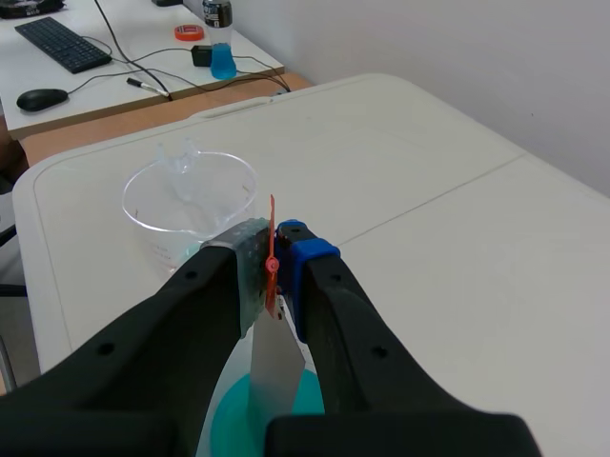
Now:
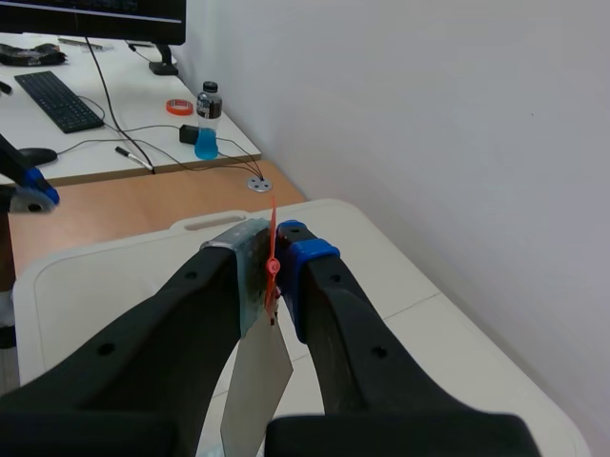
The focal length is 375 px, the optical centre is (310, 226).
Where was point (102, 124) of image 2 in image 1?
[110, 59]
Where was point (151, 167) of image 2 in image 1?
[166, 93]
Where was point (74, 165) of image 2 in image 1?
[87, 101]
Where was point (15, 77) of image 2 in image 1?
[16, 28]
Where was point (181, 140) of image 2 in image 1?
[195, 64]
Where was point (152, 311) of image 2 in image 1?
on the gripper
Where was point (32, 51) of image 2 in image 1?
[30, 2]
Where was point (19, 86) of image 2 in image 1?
[20, 35]
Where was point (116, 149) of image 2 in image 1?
[128, 80]
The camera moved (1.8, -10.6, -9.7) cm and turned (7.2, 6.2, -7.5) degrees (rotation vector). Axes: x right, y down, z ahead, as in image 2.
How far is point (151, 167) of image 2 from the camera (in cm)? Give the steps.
Match in image 1: (166, 93)
Lens distortion: small
With the camera's turn undone = (166, 93) rotated by (-7.2, -6.2, 7.5) degrees = (140, 119)
Shift in y = 119 - 167 = -48 px
Pixels from centre = 119 - 226 = -107 px
Depth = (focal length · move down - pixels from centre · move ahead) / shift = (375 · (-10.6) - (-107) · (-9.7)) / (-48) = (-3975 - 1037.9) / (-48) = -5012.9 / (-48) = 104.4 cm
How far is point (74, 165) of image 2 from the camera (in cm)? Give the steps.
Match in image 1: (87, 101)
Lens distortion: small
With the camera's turn undone = (87, 101) rotated by (-7.2, -6.2, 7.5) degrees = (55, 113)
Shift in y = 113 - 165 = -52 px
Pixels from centre = 113 - 226 = -113 px
Depth = (focal length · move down - pixels from centre · move ahead) / shift = (375 · (-10.6) - (-113) · (-9.7)) / (-52) = (-3975 - 1096.1) / (-52) = -5071.1 / (-52) = 97.5 cm
